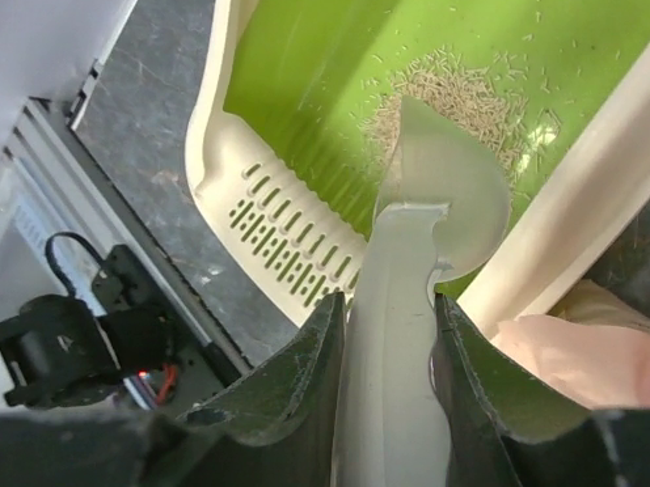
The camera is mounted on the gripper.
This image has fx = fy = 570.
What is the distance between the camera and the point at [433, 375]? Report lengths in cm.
12.3 cm, roughly.

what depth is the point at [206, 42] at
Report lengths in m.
Approximately 0.531 m.

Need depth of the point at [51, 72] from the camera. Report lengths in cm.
I'd estimate 67.6 cm.

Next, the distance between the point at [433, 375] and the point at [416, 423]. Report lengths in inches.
roughly 0.5 in

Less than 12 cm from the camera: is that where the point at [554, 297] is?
no

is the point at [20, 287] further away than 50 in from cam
no

